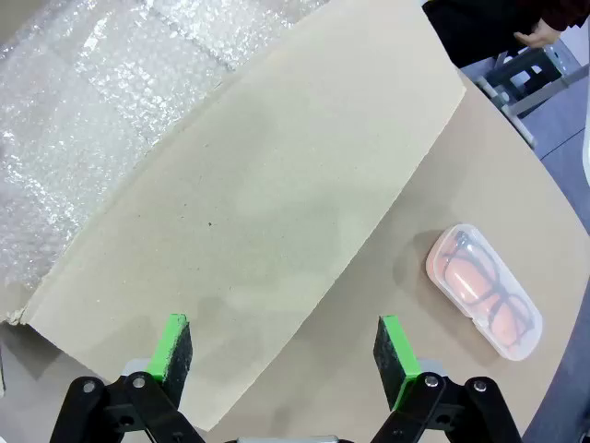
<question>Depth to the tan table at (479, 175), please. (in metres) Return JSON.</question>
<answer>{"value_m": 0.296}</answer>
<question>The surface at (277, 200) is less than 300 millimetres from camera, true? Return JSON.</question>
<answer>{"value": true}</answer>
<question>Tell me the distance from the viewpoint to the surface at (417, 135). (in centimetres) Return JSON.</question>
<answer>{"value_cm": 22.2}</answer>
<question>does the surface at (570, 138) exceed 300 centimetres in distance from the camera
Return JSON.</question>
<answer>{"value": false}</answer>
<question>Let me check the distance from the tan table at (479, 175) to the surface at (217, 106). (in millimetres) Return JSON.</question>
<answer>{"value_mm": 266}</answer>
